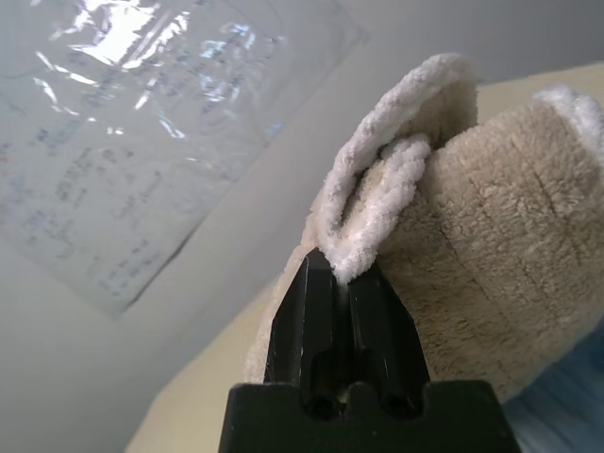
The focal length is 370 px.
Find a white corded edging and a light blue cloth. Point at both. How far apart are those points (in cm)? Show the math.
White corded edging: at (351, 254), depth ≈ 10.5 cm
Light blue cloth: at (569, 387), depth ≈ 19.2 cm
Gap across the image ≈ 14.6 cm
Depth gap = 19.2 - 10.5 = 8.7 cm
Distance = sqrt(gap across the image^2 + depth gap^2) = sqrt(14.6^2 + 8.7^2) = 17.0 cm
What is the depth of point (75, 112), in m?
1.037
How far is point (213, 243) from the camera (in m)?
1.175
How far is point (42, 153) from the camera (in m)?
1.068
